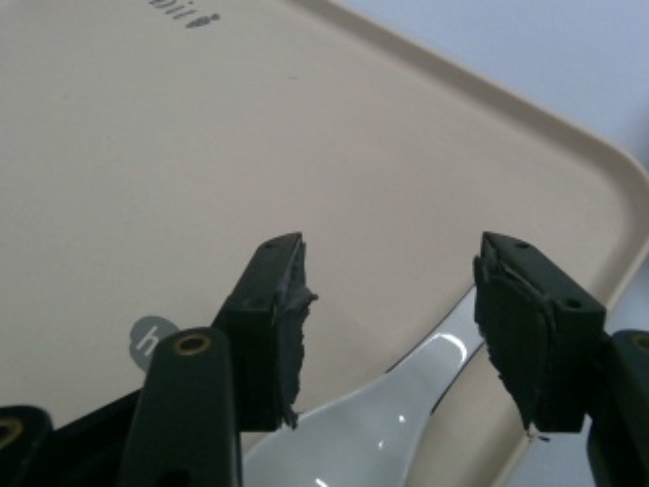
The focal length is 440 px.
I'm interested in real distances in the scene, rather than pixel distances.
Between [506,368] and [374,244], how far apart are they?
0.323 feet

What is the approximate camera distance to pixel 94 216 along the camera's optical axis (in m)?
0.199

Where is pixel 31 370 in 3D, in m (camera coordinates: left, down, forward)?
(0.106, 0.046, 0.167)

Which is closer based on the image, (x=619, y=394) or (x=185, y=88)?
(x=619, y=394)

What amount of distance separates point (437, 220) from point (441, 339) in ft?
0.168

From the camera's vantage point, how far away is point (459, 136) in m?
0.201

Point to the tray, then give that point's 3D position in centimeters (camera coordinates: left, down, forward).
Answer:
(625, 187), at (-12.6, -2.3, 17.6)

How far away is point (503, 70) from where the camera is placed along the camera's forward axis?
0.738ft

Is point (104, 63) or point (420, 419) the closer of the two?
point (420, 419)

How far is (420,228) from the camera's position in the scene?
0.589 feet

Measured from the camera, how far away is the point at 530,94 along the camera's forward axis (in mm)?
215

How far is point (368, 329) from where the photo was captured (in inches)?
6.34

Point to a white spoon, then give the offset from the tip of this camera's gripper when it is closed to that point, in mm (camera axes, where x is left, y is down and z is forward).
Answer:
[402,412], offset (-9, 49, 32)

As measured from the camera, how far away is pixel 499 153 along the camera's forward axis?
194mm

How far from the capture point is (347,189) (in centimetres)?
19.3

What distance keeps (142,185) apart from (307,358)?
0.111 metres

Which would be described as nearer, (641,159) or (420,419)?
(420,419)

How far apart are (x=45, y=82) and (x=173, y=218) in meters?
0.125

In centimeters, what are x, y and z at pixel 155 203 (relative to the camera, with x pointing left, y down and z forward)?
(7.4, -1.7, 19.9)
